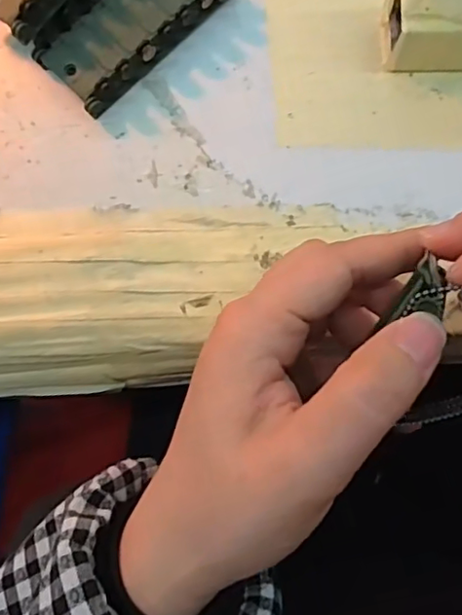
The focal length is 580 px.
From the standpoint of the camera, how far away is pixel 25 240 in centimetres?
25.7

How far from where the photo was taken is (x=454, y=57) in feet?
0.852

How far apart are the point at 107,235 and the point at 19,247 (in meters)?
0.039

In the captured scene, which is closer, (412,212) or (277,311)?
(277,311)

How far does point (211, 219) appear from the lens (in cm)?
25.8

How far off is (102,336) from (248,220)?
81 mm

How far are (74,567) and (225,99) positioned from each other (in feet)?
0.655

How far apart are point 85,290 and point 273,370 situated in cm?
10.3

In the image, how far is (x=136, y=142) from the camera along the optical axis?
0.872 feet

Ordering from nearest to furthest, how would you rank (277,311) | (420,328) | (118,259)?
(420,328), (277,311), (118,259)

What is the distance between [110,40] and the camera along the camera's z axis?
0.260m

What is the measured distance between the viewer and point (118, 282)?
0.817 ft

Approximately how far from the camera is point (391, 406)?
0.152 m

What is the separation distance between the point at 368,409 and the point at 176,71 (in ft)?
0.631

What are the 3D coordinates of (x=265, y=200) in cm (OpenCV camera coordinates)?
(1.6, -4.8, 25.9)

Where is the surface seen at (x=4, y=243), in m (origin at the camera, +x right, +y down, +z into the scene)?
(-0.100, -0.029, 0.257)

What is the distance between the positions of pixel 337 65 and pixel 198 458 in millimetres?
194

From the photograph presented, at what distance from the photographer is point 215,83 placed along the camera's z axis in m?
0.268

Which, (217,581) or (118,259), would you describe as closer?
(217,581)

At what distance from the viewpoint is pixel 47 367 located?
0.835ft

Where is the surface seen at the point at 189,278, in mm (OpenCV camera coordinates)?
(-18, -13, 254)

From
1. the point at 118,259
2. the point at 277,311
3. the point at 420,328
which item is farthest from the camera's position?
the point at 118,259
